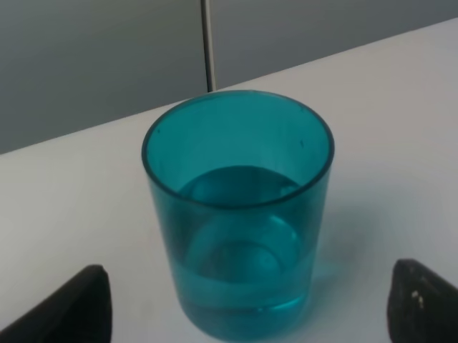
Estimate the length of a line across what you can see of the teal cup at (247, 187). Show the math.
True size ≈ 11.0 cm
Edge pixels: (222, 91), (283, 326)
Size in the image = sqrt((283 - 222)^2 + (326 - 91)^2) = 243 px
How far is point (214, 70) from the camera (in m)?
0.490
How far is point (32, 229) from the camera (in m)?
0.254
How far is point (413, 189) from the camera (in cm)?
27.0
